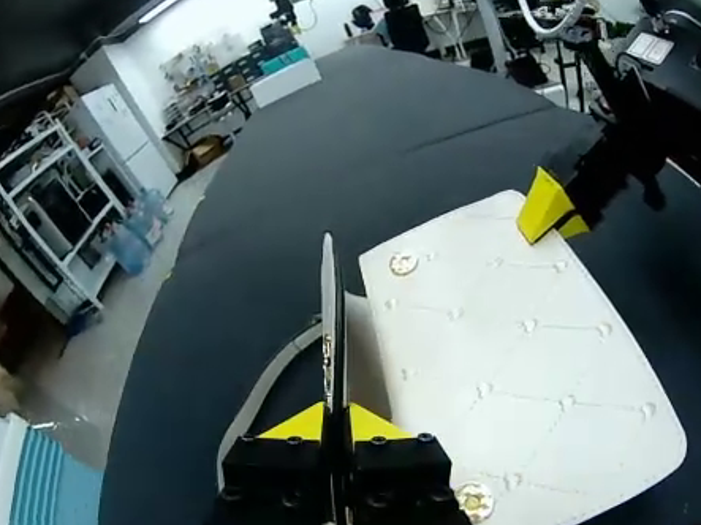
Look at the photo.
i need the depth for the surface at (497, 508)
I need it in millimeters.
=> 97 mm
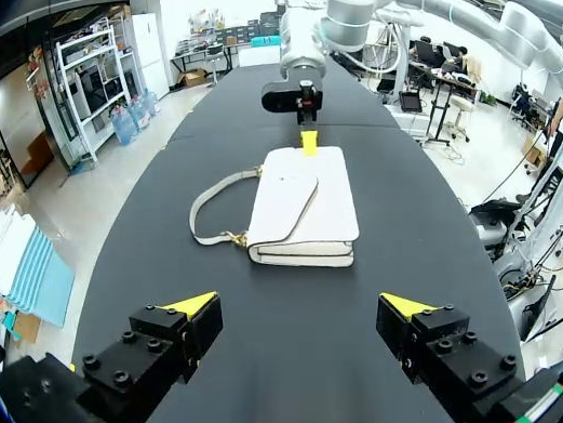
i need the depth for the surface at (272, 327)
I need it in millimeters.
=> 243 mm
